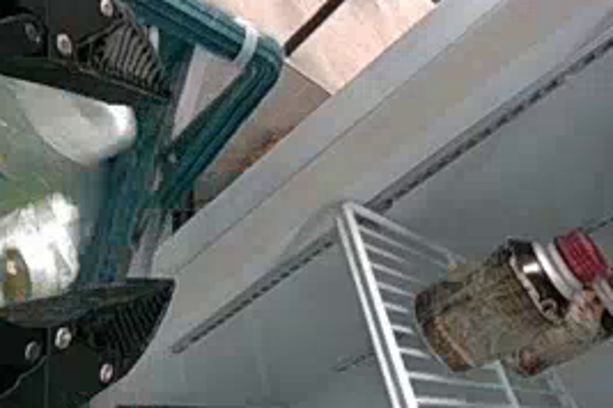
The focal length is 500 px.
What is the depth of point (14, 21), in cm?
11.3
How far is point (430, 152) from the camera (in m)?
0.389
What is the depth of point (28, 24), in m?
0.117
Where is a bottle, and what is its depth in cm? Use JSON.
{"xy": [499, 301], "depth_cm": 32.6}
